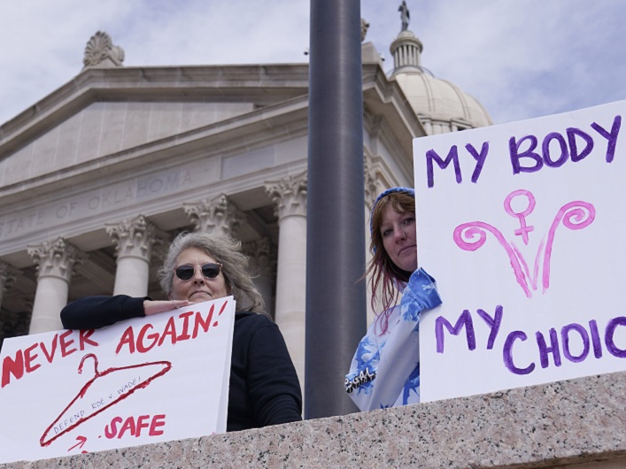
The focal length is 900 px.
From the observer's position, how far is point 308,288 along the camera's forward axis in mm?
5836

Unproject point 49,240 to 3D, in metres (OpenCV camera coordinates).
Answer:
(-9.01, 0.20, 30.69)

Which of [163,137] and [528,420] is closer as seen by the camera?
[528,420]

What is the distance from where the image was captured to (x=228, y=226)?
27.2 m

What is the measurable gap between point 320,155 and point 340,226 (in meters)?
0.59

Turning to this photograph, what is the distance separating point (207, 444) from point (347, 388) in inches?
57.5

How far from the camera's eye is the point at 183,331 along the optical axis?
3755 mm

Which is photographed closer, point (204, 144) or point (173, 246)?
point (173, 246)

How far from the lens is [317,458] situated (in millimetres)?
2629

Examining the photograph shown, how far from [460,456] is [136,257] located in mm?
26583

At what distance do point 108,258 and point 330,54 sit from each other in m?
27.6

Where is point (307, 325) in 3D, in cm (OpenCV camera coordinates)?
(-3, 57, 566)

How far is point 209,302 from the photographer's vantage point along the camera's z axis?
3812 millimetres

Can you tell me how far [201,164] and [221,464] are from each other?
26306 millimetres

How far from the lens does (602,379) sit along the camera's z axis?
8.00ft

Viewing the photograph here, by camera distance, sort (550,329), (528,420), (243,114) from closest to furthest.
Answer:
1. (528,420)
2. (550,329)
3. (243,114)

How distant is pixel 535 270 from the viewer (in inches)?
121

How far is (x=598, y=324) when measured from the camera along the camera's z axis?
287cm

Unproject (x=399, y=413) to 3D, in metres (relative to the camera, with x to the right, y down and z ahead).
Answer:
(0.25, 0.52, 2.61)

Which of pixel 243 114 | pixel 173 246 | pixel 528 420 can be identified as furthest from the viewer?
pixel 243 114

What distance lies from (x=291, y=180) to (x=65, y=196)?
31.3 feet

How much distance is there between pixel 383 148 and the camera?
27948 millimetres

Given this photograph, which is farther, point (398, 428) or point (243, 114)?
point (243, 114)
